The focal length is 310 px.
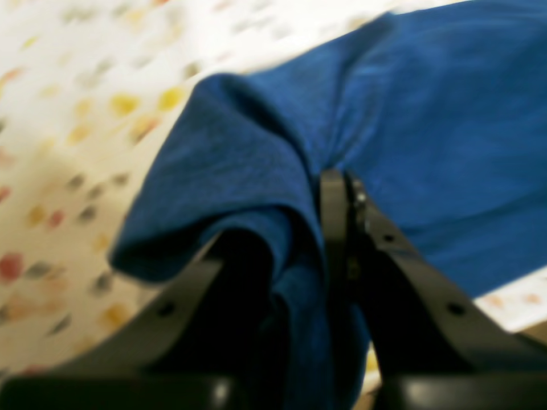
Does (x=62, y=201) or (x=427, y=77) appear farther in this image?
(x=62, y=201)

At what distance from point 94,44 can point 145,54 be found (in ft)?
0.089

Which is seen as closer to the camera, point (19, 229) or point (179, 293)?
point (179, 293)

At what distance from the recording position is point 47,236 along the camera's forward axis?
0.188 meters

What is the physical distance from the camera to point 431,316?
56 millimetres

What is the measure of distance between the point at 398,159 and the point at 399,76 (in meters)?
0.046

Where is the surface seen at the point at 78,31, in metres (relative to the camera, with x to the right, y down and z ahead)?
(-0.109, -0.099, 0.191)

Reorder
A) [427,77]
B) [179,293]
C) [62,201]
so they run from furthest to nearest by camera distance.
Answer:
[62,201] > [427,77] > [179,293]

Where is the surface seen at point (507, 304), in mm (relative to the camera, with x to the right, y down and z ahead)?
(156, 67, 186)

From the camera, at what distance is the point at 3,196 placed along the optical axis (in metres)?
0.187

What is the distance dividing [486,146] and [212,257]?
18.1 cm

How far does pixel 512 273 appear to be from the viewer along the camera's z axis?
177mm

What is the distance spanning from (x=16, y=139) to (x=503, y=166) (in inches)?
11.16

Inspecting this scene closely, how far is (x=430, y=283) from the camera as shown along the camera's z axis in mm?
65

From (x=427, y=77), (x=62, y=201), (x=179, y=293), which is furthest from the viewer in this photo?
(x=62, y=201)

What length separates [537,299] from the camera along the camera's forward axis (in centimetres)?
19.0

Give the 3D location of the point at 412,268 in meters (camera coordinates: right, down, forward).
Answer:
(0.033, 0.015, 0.071)

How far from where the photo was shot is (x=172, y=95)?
0.194 metres

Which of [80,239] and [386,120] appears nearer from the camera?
[386,120]

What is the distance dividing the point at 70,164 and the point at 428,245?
212mm

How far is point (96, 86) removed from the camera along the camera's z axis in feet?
0.628

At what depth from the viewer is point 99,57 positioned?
0.192 metres

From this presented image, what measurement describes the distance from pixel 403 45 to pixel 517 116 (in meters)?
0.087
